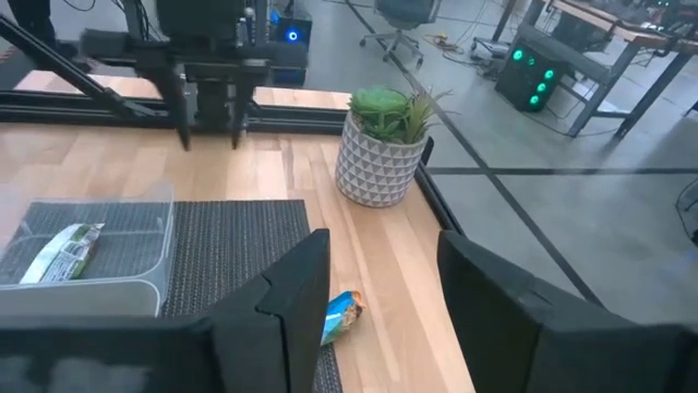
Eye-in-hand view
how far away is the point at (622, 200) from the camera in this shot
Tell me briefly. The point at (622, 200) is at a depth of 240.5 centimeters.
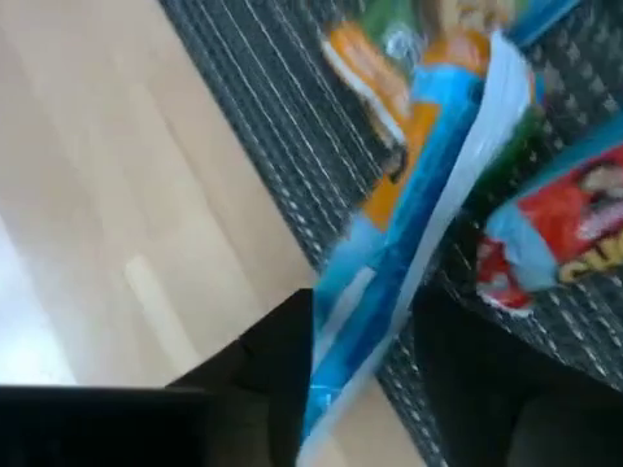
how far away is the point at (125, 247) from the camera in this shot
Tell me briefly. The point at (125, 247) is at a depth of 17.7 centimeters.
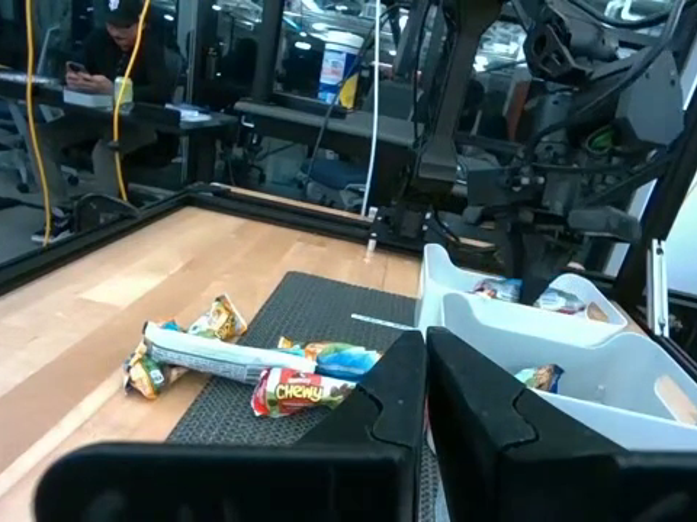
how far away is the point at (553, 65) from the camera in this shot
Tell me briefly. The point at (553, 65) is at a depth of 47.7 centimeters.
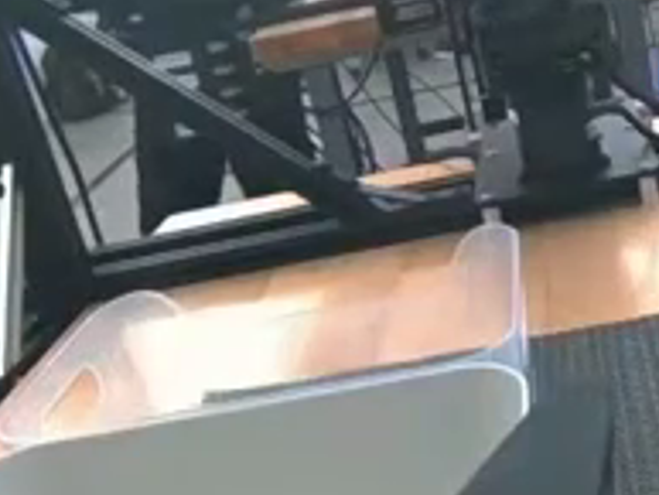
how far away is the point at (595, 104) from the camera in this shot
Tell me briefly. The point at (595, 104) is at a depth of 73.0 centimeters.
